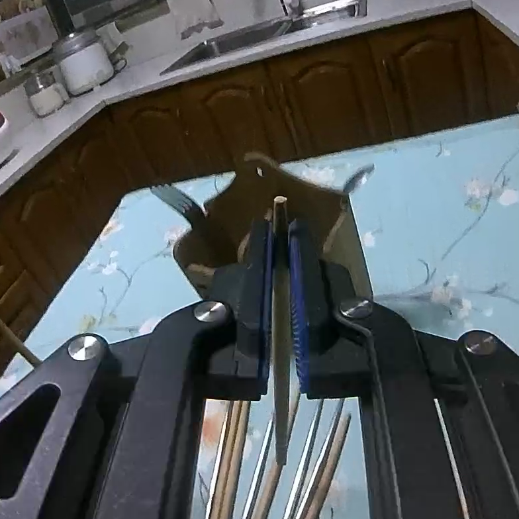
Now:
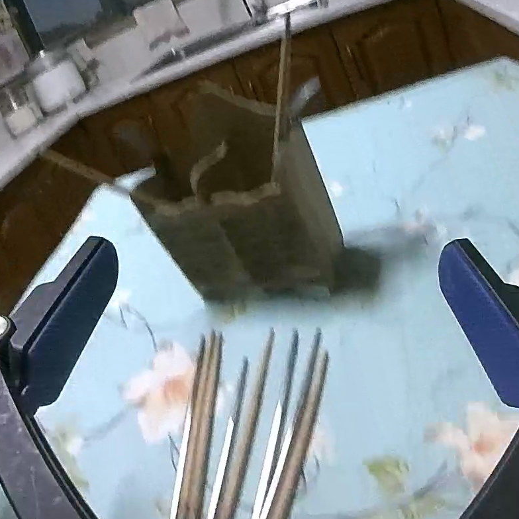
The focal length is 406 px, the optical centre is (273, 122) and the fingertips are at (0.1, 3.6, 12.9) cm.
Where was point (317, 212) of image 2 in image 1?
[352, 271]
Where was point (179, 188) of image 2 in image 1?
[221, 255]
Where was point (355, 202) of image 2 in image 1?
[387, 260]
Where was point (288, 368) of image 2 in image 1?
[313, 421]
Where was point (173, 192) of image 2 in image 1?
[216, 259]
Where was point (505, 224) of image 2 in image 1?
out of view
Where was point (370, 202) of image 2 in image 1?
[401, 261]
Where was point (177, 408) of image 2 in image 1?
[206, 448]
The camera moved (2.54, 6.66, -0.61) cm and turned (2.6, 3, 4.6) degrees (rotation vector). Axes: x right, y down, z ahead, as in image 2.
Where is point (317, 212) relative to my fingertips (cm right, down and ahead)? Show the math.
Match in image 1: (352, 271)
Lens distortion: too large to triangulate
Depth ≈ 29.0 cm
Right of the camera = (x - centre x) × depth / focal length = (317 - 273) × 29.0 / 406 = 3.1 cm
Down from the camera = (y - centre y) × depth / focal length = (212 - 122) × 29.0 / 406 = 6.4 cm
From the fingertips = (right, down, depth) - fingertips = (3.1, 6.4, 29.0) - (0.1, 3.6, 12.9) = (3.0, 2.8, 16.1) cm
Would closing now pinch that exact spot? no
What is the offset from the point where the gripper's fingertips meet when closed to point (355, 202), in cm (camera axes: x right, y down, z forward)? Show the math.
Match in image 1: (387, 260)
Lens distortion: too large to triangulate
Depth ≈ 38.2 cm
Right of the camera ≈ 7.9 cm
Down from the camera ≈ 7.7 cm
From the fingertips = (right, down, depth) - fingertips = (7.9, 7.7, 38.2) - (0.1, 3.6, 12.9) = (7.8, 4.1, 25.3) cm
Would closing now pinch that exact spot? no
